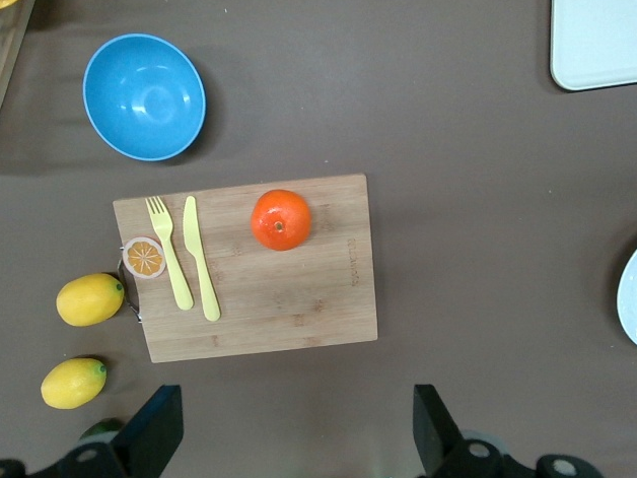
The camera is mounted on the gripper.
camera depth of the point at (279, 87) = 0.493 m
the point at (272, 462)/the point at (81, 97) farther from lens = the point at (272, 462)
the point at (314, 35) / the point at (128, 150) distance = 0.262 m
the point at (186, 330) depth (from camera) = 0.554 m
